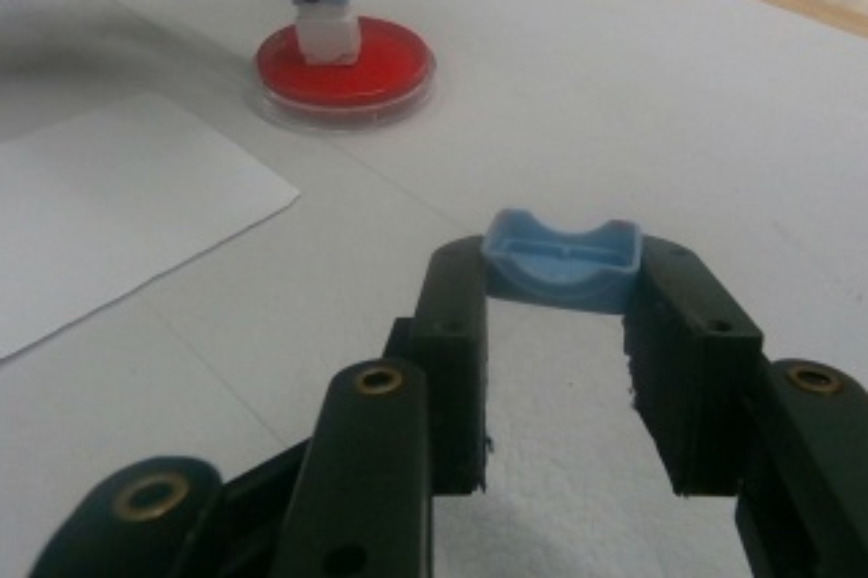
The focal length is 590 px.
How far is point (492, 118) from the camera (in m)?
0.264
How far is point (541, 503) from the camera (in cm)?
14.7
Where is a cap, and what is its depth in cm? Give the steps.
Location: (560, 259)
Edge pixels: (555, 305), (563, 232)
Span in the image = √((563 - 555)² + (305 - 232)²) = 73 px
True span ≈ 1.1 cm
Depth = focal length × true span / span in the image = 590 × 1.1 / 73 = 8.9 cm
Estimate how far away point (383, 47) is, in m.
0.272
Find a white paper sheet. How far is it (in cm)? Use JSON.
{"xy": [55, 223], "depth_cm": 19.7}
